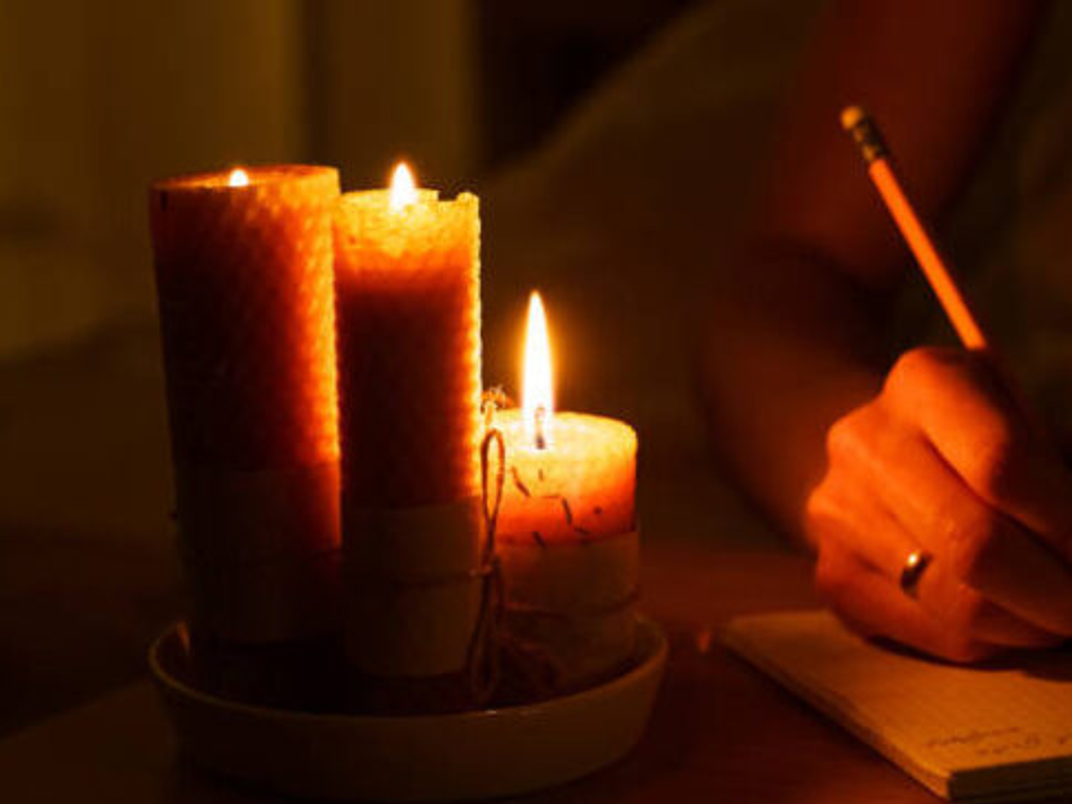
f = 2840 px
**Work out how far the spiral notebook seen at <1035, 714> is from the camera's viewpoint.**
About 78.1 cm.

**The yellow pencil seen at <973, 335> is how far from the camera?**
86.2 cm, roughly.

**How far away from the viewer does the white ceramic dish seen at <415, 736> sit?**
Close to 73.0 cm.

**Of the spot at pixel <997, 718> and the spot at pixel <676, 610>, which sits deeper in the scene?**
The spot at pixel <676, 610>, by depth.

**Is the spot at pixel <794, 654> more distant from the camera than 160 cm? Return a boolean.**
false

**Estimate the real-world distance between the short pillar candle seen at <565, 530> and the yellow pencil seen at <973, 335>.**
Estimated: 17.2 cm.

